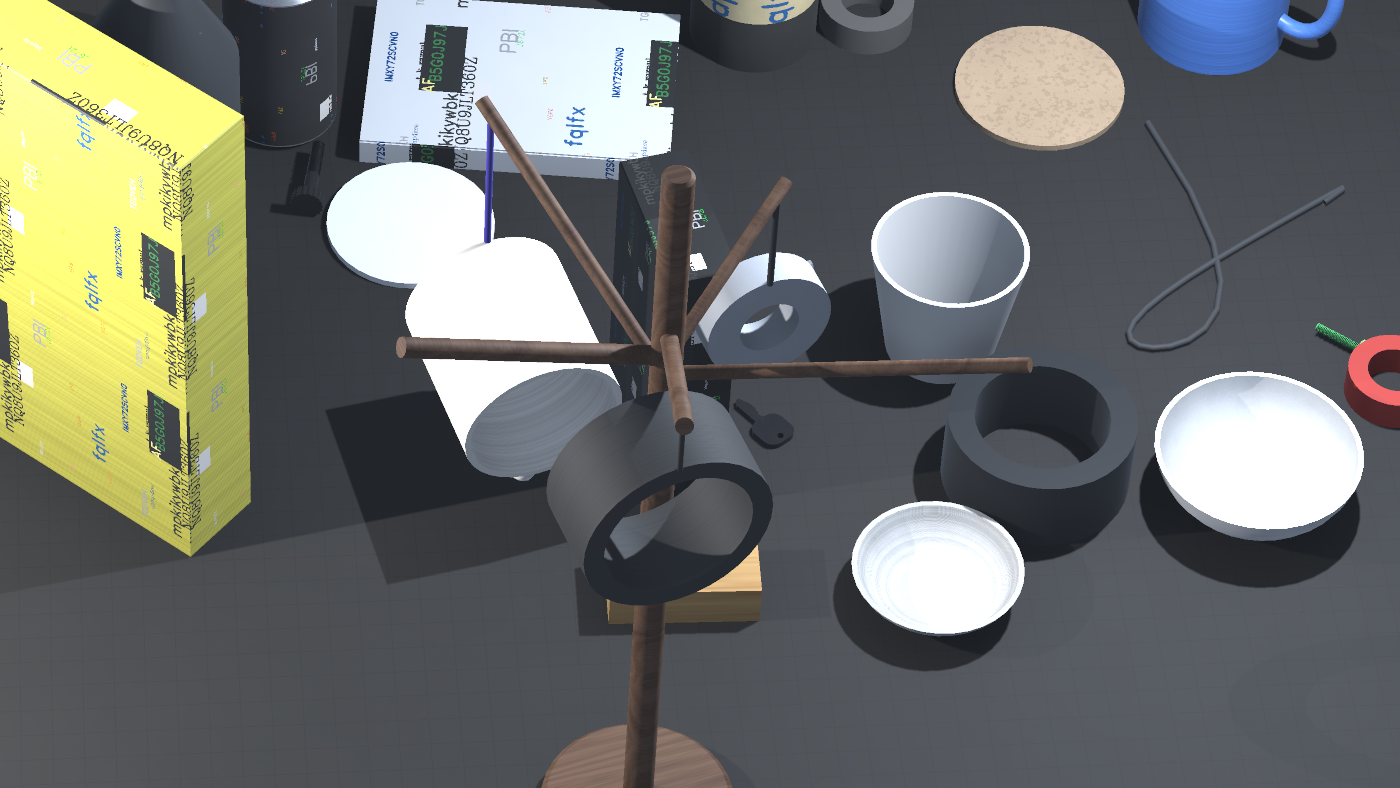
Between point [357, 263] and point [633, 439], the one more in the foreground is point [633, 439].
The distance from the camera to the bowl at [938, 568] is 3.05 m.
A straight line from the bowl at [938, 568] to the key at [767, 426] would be 0.14 m long.
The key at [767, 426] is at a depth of 3.12 m.
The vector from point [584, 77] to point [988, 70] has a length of 0.24 m.
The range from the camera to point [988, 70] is 3.31 m.
